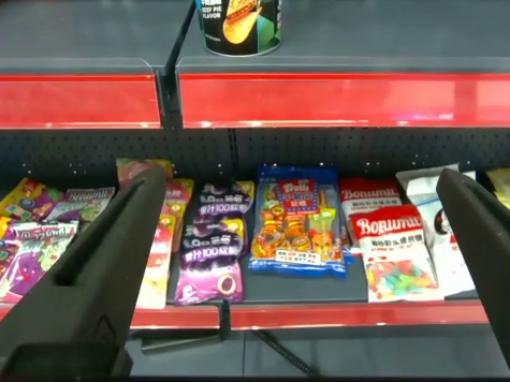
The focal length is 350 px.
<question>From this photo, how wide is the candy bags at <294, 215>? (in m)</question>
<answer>0.150 m.</answer>
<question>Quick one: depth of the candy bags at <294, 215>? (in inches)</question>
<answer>24.8 in.</answer>
